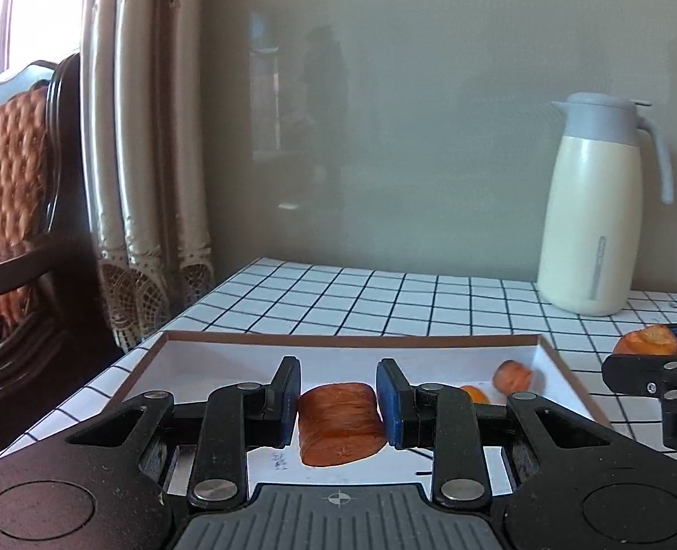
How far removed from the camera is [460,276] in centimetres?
63.0

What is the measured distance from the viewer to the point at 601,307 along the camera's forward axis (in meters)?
0.452

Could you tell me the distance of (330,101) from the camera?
60.2 centimetres

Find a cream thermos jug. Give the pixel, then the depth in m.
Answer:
(594, 211), 0.425 m

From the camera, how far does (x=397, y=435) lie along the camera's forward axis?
0.339 ft

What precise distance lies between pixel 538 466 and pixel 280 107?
2.125 ft

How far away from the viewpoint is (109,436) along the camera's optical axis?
78 millimetres

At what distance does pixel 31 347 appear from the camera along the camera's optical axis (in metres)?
0.589

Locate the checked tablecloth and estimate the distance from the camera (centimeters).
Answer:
[397,295], 54.8 centimeters

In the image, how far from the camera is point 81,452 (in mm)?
64

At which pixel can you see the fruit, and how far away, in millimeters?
(647, 340), 154 millimeters

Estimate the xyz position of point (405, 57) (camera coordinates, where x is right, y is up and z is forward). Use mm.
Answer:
(98, 317, 551)

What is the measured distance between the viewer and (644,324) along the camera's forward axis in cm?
43.1

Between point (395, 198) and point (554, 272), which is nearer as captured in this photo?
point (554, 272)

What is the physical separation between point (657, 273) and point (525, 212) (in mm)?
255

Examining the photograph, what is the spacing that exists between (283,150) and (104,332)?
46.7 cm

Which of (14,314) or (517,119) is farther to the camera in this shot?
(14,314)

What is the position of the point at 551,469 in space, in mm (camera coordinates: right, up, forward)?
(38, -35, 62)

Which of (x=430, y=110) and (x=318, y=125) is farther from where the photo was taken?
(x=318, y=125)

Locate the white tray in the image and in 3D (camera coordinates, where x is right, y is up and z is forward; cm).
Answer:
(205, 357), at (-11.7, -7.3, 35.3)

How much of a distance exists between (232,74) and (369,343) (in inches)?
20.50
